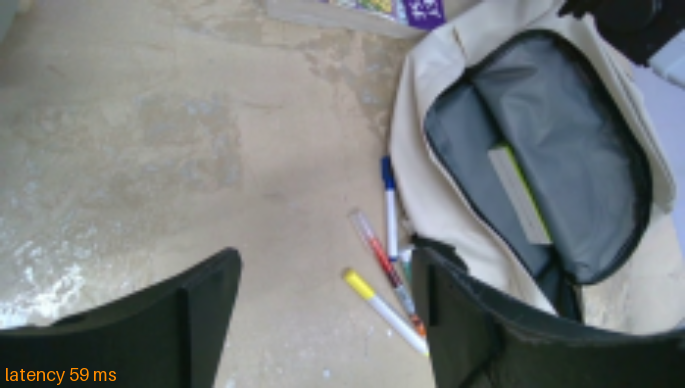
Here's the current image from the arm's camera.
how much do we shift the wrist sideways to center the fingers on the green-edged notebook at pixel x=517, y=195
right: 20.5 cm

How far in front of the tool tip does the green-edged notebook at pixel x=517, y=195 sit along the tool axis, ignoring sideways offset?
~19.2 cm

